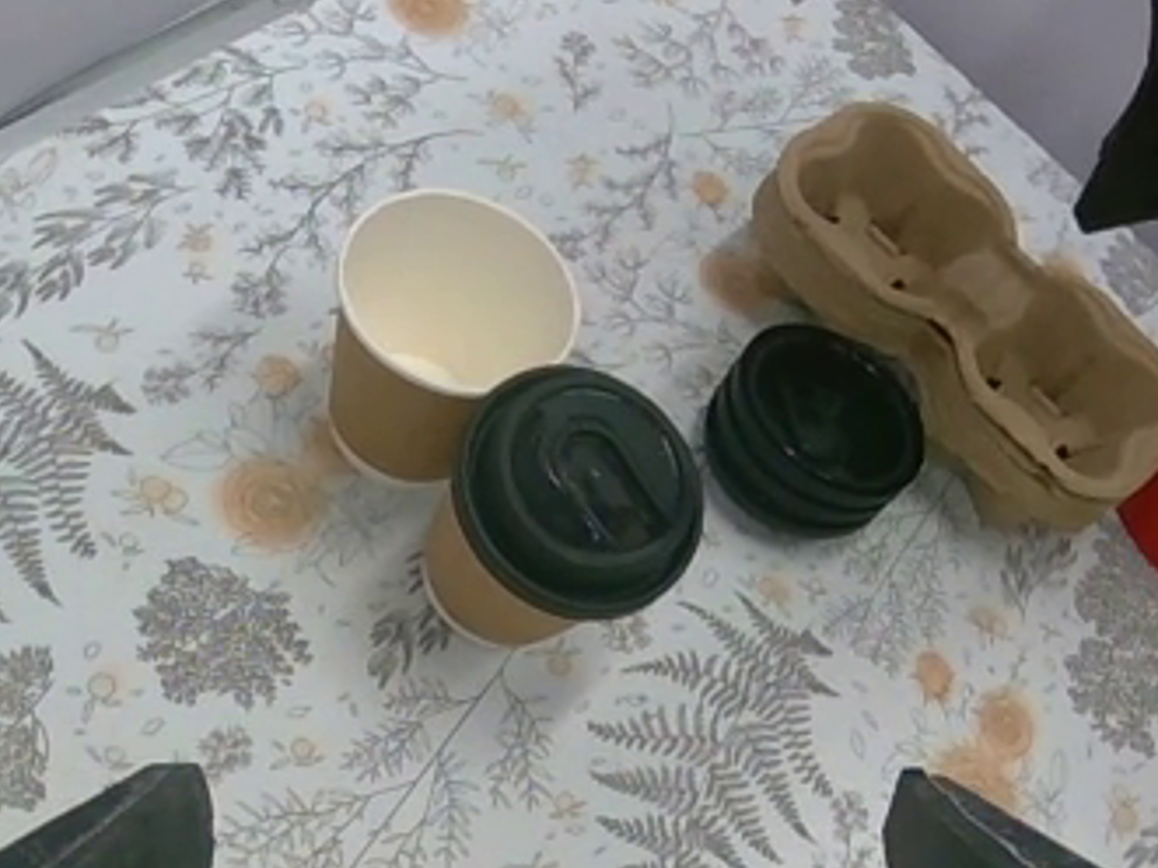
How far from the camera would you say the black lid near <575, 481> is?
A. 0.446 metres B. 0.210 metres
A. 0.446 metres
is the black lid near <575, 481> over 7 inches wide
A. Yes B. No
B. No
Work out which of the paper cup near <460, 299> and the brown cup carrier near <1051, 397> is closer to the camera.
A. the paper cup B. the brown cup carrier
A. the paper cup
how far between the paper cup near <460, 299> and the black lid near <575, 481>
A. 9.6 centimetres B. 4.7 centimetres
A. 9.6 centimetres
